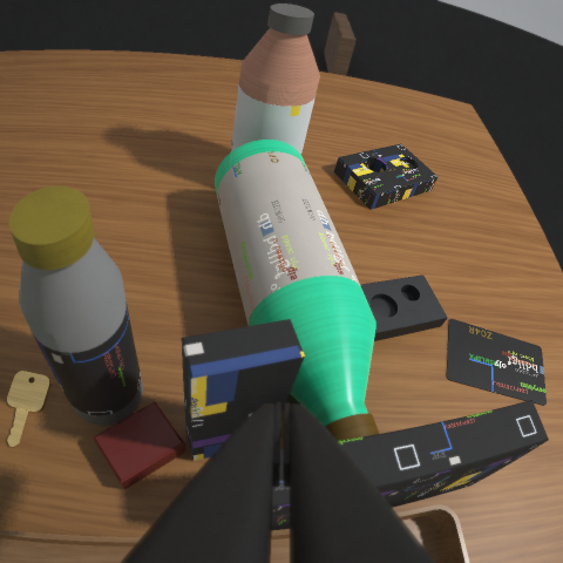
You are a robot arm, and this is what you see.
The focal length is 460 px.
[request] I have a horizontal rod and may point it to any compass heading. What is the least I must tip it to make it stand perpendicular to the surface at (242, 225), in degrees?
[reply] 32
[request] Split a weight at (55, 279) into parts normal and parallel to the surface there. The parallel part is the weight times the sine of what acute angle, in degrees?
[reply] 70
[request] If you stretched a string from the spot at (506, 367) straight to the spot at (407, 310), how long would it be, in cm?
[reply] 9
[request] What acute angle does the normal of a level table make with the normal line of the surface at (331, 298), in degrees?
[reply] 2
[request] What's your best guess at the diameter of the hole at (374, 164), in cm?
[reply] 2
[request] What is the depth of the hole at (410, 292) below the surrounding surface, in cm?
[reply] 1
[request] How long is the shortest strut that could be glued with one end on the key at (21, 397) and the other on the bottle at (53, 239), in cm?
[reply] 1
